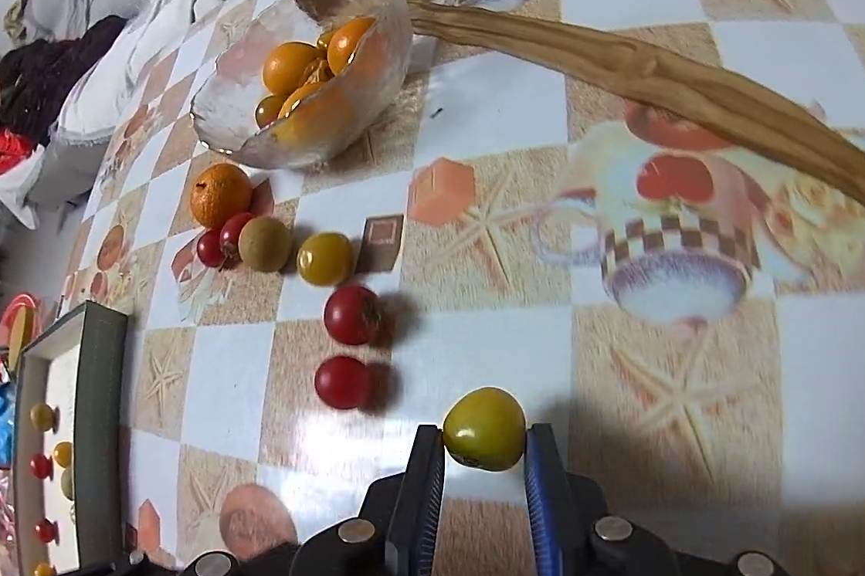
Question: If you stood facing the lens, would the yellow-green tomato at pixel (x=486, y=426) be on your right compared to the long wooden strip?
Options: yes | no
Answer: yes

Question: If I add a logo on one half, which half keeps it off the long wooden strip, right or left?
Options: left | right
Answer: left

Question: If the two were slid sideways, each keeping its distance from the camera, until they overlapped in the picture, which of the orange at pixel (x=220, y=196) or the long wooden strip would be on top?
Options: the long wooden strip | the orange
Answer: the long wooden strip

